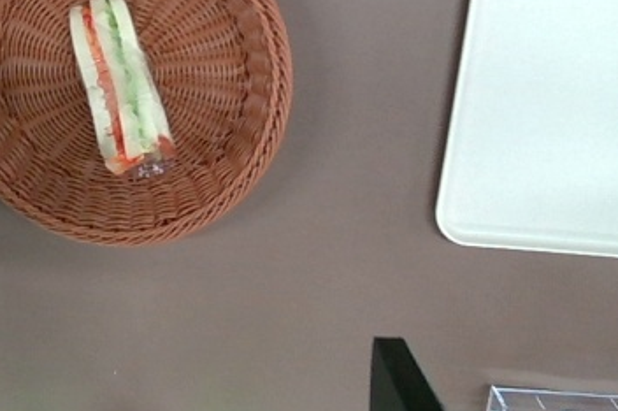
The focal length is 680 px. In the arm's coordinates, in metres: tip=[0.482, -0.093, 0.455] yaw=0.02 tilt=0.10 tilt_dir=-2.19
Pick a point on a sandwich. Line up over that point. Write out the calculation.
Sandwich: pixel (120, 85)
Going straight down, the gripper lands at: (239, 68)
Gap right in the image ≈ -0.089 m
Gap up in the image ≈ -0.001 m
Image right, in the arm's axes = (cos(yaw), sin(yaw)) = (cos(0.02), sin(0.02)) = (1.000, 0.020)
Image up, in the arm's axes = (-sin(yaw), cos(yaw)) = (-0.020, 1.000)
Move = gap right × image right + gap up × image up = -0.089 × (1.000, 0.020) + (-0.001) × (-0.020, 1.000) = (-0.089, -0.003) m
New position = tip + move = (0.482, -0.093) + (-0.089, -0.003) = (0.393, -0.096) m
Distance to move = √((-0.089)² + (-0.003)²) = 0.089 m
Lined up before moving (within 0.02 m)? 0.089 ≥ 0.02, so no
